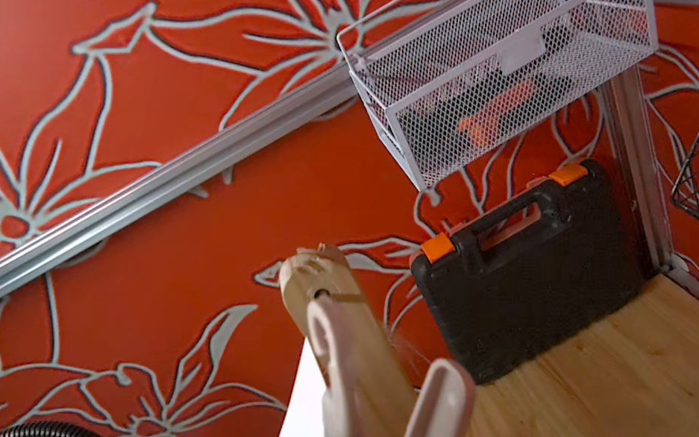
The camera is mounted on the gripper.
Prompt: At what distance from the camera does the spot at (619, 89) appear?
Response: Somewhere near 594 mm.

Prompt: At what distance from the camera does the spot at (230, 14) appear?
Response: Somewhere near 508 mm.

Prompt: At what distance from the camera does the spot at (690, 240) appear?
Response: Somewhere near 646 mm.

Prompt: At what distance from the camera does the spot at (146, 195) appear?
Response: Somewhere near 549 mm.

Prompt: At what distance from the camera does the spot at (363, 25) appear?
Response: Somewhere near 536 mm.

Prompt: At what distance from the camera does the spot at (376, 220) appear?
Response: Somewhere near 633 mm.

